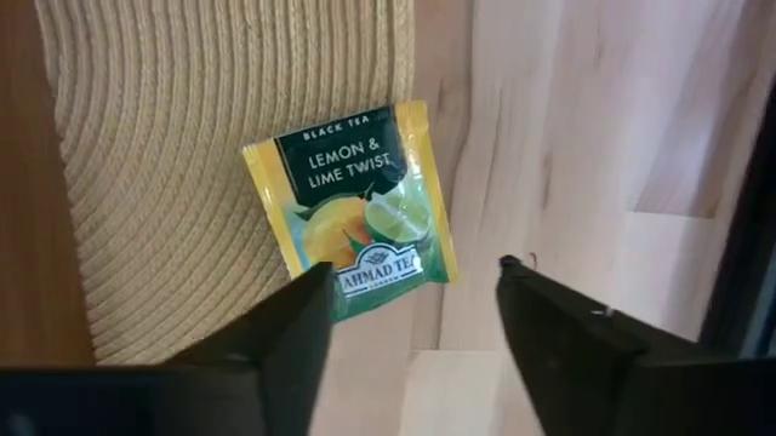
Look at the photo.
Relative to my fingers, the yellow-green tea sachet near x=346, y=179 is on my left.
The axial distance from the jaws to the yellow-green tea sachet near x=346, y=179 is 39 millimetres.
